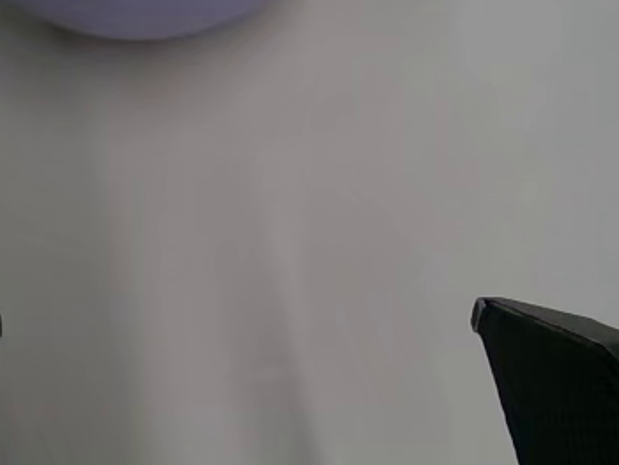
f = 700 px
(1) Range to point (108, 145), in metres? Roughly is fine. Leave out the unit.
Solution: 0.20
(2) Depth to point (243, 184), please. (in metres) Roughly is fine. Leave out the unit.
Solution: 0.21
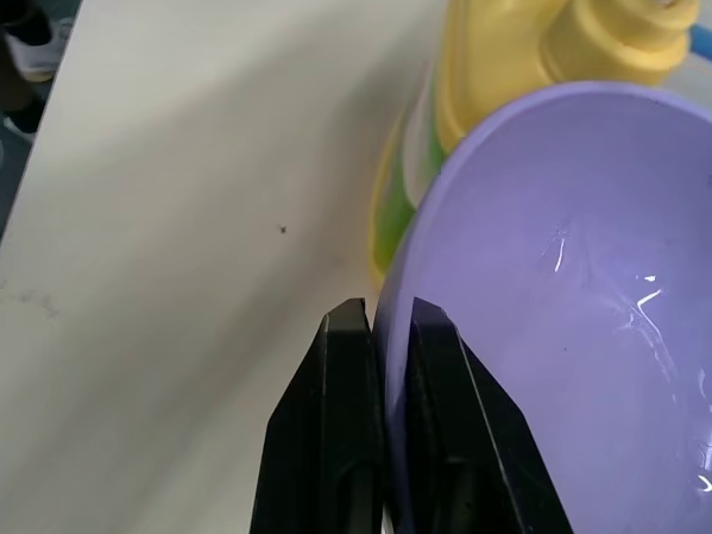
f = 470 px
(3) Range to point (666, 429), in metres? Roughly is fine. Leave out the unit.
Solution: 0.14
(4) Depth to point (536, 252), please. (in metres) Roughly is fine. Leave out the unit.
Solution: 0.13
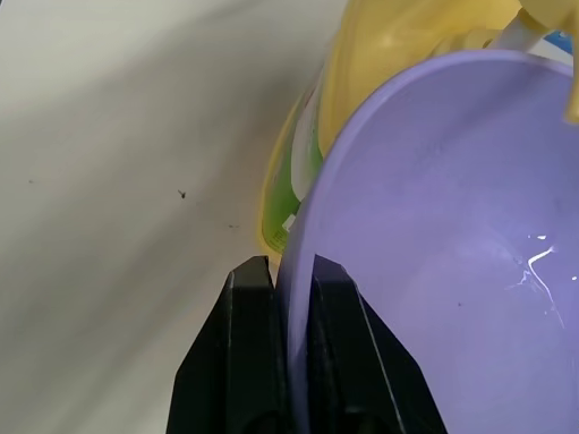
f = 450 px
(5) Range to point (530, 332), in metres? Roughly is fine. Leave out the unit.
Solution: 0.15
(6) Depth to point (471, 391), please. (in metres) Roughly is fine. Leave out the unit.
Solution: 0.14
